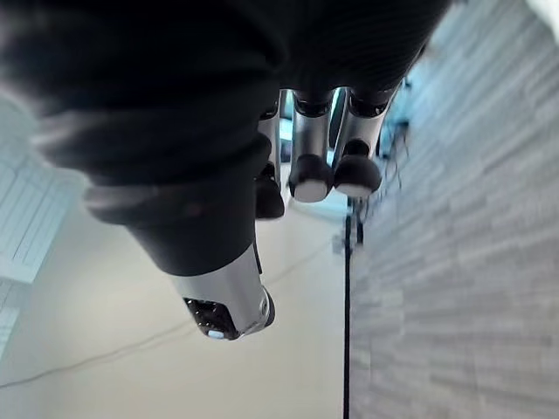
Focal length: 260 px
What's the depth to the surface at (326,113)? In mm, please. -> Roughly 102 millimetres.
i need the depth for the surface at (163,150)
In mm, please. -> Roughly 49 millimetres.
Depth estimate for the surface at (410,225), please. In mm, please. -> Roughly 1594 millimetres.
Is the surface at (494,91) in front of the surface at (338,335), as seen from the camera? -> Yes.
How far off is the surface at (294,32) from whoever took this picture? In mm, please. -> Roughly 54 millimetres.
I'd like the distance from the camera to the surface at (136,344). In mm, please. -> Roughly 1918 millimetres.
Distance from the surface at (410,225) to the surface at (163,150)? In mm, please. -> Roughly 1762 millimetres.
